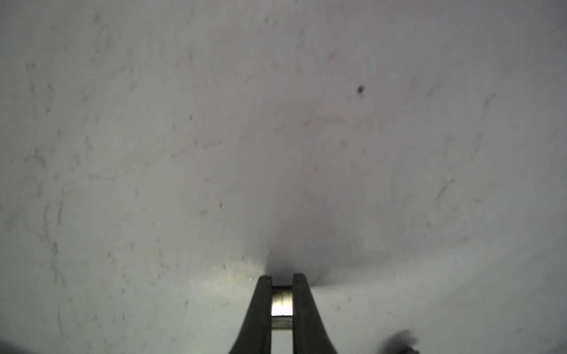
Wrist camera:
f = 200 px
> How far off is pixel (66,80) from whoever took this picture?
Depth: 3in.
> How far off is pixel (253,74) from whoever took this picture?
Depth: 3in.
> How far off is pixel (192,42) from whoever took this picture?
Depth: 3in.
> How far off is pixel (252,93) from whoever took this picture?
Depth: 3in.
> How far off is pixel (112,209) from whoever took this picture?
Depth: 4in.
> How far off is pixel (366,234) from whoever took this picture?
Depth: 4in.
